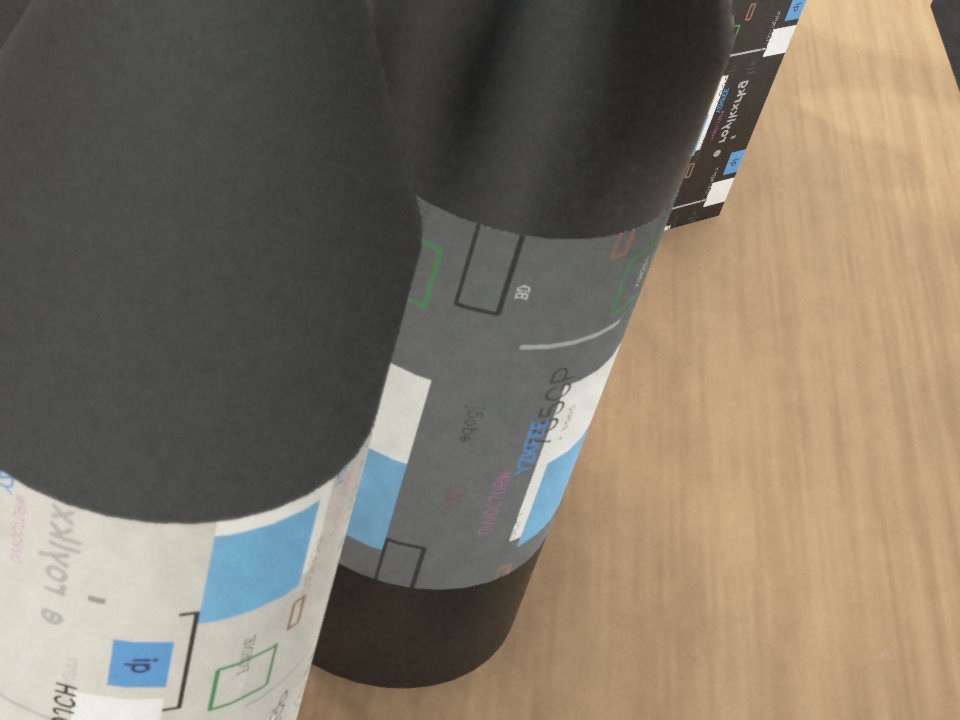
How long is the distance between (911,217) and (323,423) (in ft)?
1.493

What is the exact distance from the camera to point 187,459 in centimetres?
25.3

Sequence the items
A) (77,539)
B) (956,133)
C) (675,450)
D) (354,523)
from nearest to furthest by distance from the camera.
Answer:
(77,539), (354,523), (675,450), (956,133)

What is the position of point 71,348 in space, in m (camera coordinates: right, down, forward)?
(-0.058, -0.002, 0.240)

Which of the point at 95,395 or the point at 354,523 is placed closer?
the point at 95,395

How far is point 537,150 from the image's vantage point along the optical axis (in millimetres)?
326

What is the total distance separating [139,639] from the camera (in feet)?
0.917

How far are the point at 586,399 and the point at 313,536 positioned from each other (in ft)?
0.389

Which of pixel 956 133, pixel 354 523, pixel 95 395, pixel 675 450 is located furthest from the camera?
pixel 956 133

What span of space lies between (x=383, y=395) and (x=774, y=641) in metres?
0.166

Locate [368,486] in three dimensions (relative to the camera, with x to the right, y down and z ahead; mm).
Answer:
(-26, 29, 392)

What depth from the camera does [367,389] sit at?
10.60 inches

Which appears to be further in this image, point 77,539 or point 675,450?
point 675,450

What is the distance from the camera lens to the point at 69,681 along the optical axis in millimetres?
287

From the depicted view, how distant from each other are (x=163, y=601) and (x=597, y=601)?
221mm

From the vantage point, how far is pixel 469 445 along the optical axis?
37.9cm

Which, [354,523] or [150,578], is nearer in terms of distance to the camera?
[150,578]

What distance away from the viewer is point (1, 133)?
0.239m

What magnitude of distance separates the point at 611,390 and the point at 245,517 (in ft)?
0.956

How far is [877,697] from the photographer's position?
47.4 centimetres

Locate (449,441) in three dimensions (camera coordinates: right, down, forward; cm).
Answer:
(-0.7, 1.8, 37.8)

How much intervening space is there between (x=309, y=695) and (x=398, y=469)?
0.078 meters

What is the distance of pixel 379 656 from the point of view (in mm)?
428
